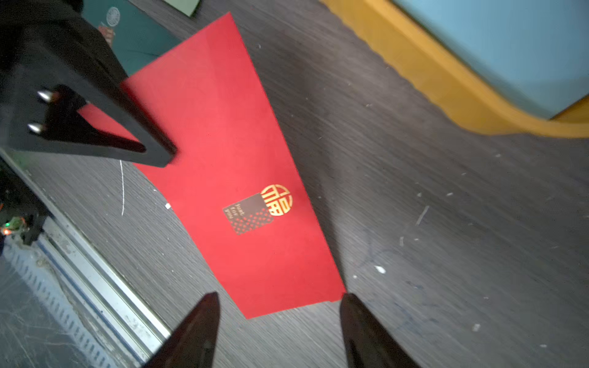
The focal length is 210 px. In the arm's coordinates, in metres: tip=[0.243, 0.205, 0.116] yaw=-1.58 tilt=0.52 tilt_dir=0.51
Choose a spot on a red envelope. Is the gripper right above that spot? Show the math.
Red envelope: pixel (229, 152)
Going straight down, the gripper lands at: (314, 248)
Error right in the image ≈ -0.054 m
Error up in the image ≈ 0.071 m
Image right, in the arm's axes = (cos(yaw), sin(yaw)) = (cos(-1.58), sin(-1.58)) = (-0.009, -1.000)
Image up, in the arm's axes = (-sin(yaw), cos(yaw)) = (1.000, -0.009)
Move = error right × image right + error up × image up = -0.054 × (-0.009, -1.000) + 0.071 × (1.000, -0.009) = (0.071, 0.053) m
New position = tip + move = (0.243, 0.205) + (0.071, 0.053) = (0.314, 0.258) m
Length of the move = √(0.071² + 0.053²) = 0.089 m
Lined up (within 0.02 m)? 0.089 ≥ 0.02, so no
